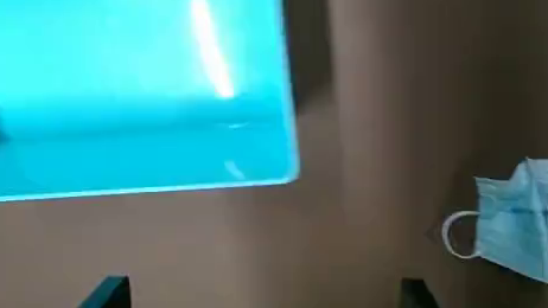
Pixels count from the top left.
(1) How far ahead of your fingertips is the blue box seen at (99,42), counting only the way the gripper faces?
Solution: 0.270 meters
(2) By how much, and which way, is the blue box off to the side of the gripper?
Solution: Left: 0.171 meters
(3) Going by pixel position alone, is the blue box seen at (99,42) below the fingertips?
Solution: No
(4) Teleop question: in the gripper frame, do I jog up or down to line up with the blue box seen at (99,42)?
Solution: Up
